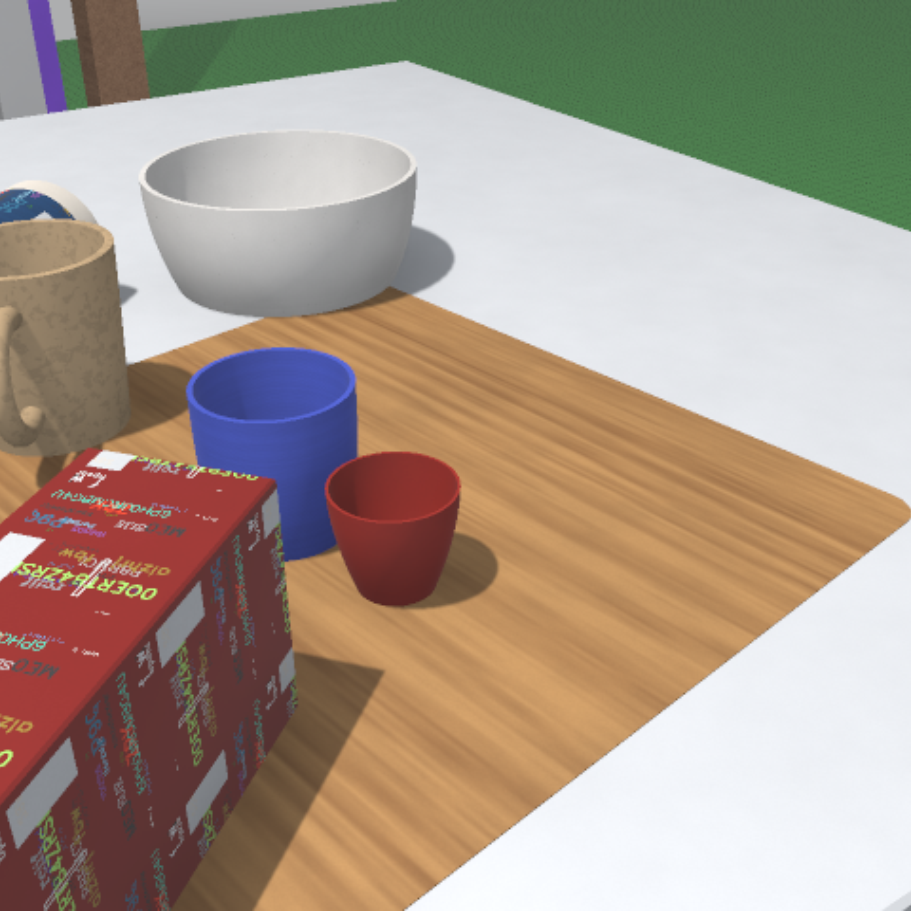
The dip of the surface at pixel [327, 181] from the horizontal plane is 79 deg.
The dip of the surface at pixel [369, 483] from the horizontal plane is 82 deg.
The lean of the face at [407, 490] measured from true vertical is 10 deg.
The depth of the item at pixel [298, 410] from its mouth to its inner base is 0.05 m.
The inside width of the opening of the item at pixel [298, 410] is 0.06 m.
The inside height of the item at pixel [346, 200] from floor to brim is 0.06 m.
